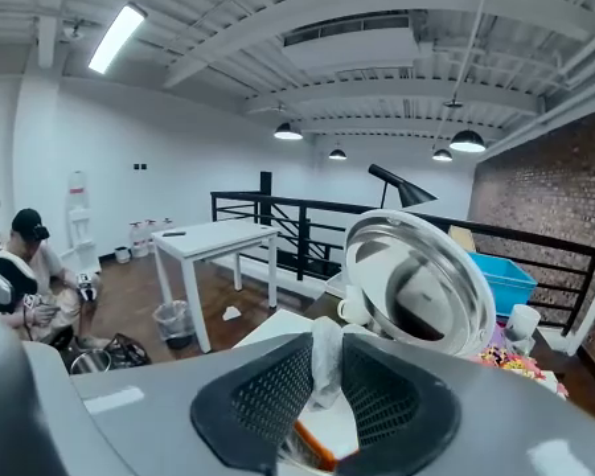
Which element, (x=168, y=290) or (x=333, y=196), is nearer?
(x=168, y=290)

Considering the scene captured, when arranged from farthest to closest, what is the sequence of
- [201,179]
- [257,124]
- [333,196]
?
[333,196] → [257,124] → [201,179]

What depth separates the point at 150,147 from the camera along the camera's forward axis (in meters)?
2.92

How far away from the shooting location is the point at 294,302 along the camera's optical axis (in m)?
2.03

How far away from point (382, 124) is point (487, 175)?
3.27 metres

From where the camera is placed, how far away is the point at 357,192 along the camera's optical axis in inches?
259.13

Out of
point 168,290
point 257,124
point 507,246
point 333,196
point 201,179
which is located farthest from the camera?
point 333,196

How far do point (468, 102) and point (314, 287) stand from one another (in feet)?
11.86

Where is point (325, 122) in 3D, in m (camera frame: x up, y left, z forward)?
(3.493, -0.785, 5.476)

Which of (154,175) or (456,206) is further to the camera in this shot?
(456,206)

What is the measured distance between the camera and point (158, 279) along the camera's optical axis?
2.36 metres

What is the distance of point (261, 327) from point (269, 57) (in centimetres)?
369.5

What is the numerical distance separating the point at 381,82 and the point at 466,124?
9.371ft

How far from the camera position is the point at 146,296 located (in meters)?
1.96

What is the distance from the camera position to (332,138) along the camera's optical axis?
671.3cm

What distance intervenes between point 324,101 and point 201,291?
3.85 m

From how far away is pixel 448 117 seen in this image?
11.600ft

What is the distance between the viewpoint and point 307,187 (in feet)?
25.05

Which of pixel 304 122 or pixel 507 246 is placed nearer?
pixel 507 246

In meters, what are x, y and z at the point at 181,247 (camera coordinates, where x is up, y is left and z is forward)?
(-0.058, 0.691, 1.130)

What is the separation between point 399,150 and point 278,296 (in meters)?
6.19

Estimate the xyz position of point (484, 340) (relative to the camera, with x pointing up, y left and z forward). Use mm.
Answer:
(-59, -103, 76)

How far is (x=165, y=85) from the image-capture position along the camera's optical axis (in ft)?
8.34
